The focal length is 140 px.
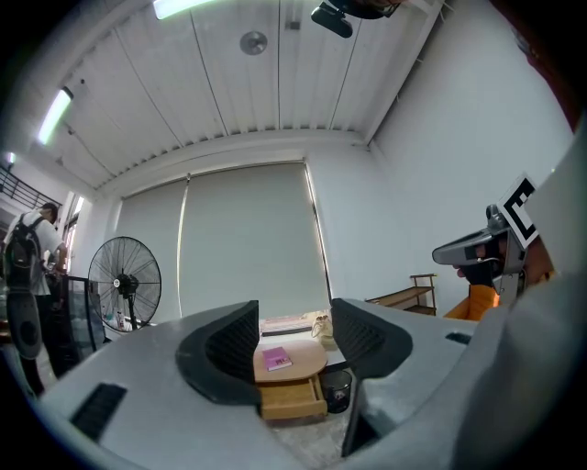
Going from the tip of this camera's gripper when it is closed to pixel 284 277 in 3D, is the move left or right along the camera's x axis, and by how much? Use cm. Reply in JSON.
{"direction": "left", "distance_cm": 10.8}

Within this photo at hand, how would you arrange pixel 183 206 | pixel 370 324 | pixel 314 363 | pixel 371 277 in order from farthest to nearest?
pixel 183 206 → pixel 371 277 → pixel 314 363 → pixel 370 324

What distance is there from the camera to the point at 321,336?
1.103 meters

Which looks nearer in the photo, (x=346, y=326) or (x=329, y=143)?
(x=346, y=326)

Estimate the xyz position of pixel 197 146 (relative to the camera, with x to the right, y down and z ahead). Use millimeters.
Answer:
(-1371, -1277, 1534)

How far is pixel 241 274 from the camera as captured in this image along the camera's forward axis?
1.436 m

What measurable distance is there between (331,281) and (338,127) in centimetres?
212.1

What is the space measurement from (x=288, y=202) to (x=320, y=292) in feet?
3.686

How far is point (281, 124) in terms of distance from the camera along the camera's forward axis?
1573mm

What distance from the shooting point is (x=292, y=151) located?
170.9cm

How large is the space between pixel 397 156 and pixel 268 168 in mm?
1725

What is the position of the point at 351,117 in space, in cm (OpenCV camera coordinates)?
(81.1, -167.4, 150.9)

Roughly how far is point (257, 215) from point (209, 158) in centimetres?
113.4

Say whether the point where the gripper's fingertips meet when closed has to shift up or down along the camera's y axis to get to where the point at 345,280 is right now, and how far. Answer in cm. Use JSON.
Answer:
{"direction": "down", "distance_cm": 38.9}

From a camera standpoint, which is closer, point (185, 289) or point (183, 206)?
point (185, 289)

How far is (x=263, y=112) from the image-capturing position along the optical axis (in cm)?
136.2

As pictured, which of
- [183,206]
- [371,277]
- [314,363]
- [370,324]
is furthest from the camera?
[183,206]

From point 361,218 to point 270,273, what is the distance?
118.9 cm

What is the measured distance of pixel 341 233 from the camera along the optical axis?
1415 mm

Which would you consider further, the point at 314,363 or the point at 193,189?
the point at 193,189

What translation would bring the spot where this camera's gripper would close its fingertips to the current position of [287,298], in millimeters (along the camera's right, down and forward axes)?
(-77, 619, 1292)

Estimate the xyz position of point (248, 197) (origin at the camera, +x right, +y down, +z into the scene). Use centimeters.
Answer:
(-58.3, -48.6, 167.7)

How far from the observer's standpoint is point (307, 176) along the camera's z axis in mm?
1800

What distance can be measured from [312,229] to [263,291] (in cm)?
89.1

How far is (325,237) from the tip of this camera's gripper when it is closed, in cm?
140.2

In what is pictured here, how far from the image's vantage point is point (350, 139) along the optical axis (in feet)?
5.619

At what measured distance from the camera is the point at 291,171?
1.816 m
